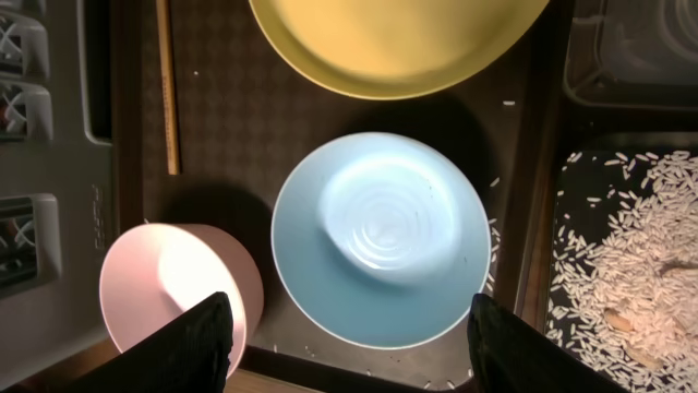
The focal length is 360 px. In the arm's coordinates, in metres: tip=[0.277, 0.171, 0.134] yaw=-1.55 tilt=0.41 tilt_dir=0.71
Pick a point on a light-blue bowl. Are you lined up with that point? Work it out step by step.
Light-blue bowl: pixel (382, 228)
Where the gripper would land: (405, 225)
Gap right in the image ~ -0.015 m
Gap up in the image ~ -0.004 m
Image right, in the arm's axes = (cos(yaw), sin(yaw)) = (cos(-1.55), sin(-1.55)) = (0.021, -1.000)
Image up, in the arm's axes = (-sin(yaw), cos(yaw)) = (1.000, 0.021)
Move = gap right * image right + gap up * image up = -0.015 * (0.021, -1.000) + (-0.004) * (1.000, 0.021) = (-0.004, 0.015) m
Target = tip + move = (0.277, 0.171) + (-0.004, 0.015) = (0.273, 0.186) m
Distance to move = sqrt((-0.004)**2 + 0.015**2) = 0.016 m
Lined up (within 0.02 m)? 0.016 < 0.02, so yes
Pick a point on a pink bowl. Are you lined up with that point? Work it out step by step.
Pink bowl: pixel (172, 263)
Where the gripper would land: (405, 225)
Gap right in the image ~ -0.186 m
Gap up in the image ~ -0.044 m
Image right, in the arm's axes = (cos(yaw), sin(yaw)) = (cos(-1.55), sin(-1.55)) = (0.021, -1.000)
Image up, in the arm's axes = (-sin(yaw), cos(yaw)) = (1.000, 0.021)
Move = gap right * image right + gap up * image up = -0.186 * (0.021, -1.000) + (-0.044) * (1.000, 0.021) = (-0.048, 0.185) m
Target = tip + move = (0.277, 0.171) + (-0.048, 0.185) = (0.229, 0.356) m
Distance to move = sqrt((-0.048)**2 + 0.185**2) = 0.191 m
Lined up (within 0.02 m)? 0.191 >= 0.02, so no
